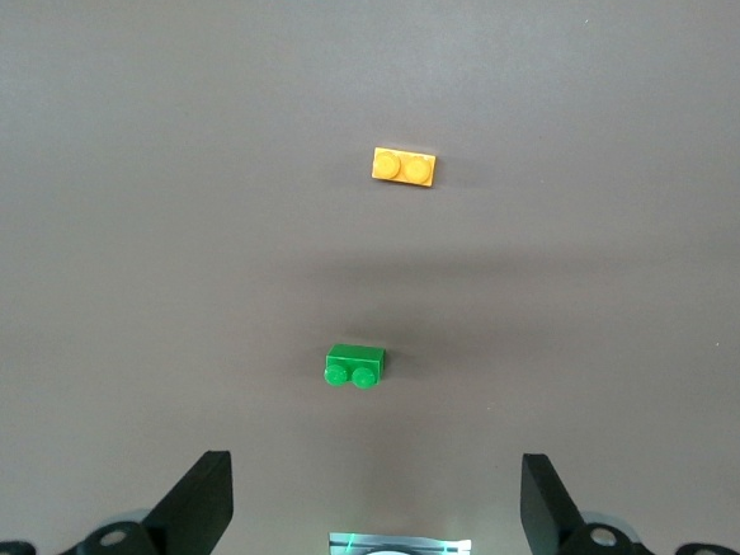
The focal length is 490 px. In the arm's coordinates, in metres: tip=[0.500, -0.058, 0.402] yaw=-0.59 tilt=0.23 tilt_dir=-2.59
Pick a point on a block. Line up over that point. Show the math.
Block: at (350, 362)
Spot straight below the gripper: (435, 228)
Error right in the image: about -0.094 m
Error up in the image: about -0.147 m
Image right, in the arm's axes = (cos(yaw), sin(yaw)) = (cos(-0.59), sin(-0.59)) = (0.831, -0.556)
Image up, in the arm's axes = (-sin(yaw), cos(yaw)) = (0.556, 0.831)
Move = error right * image right + error up * image up = -0.094 * (0.831, -0.556) + (-0.147) * (0.556, 0.831) = (-0.160, -0.070) m
Goal = tip + move = (0.500, -0.058) + (-0.160, -0.070) = (0.340, -0.128) m
Distance to move = sqrt((-0.160)^2 + (-0.070)^2) = 0.175 m
Lined up before moving (within 0.02 m)? 0.175 >= 0.02, so no
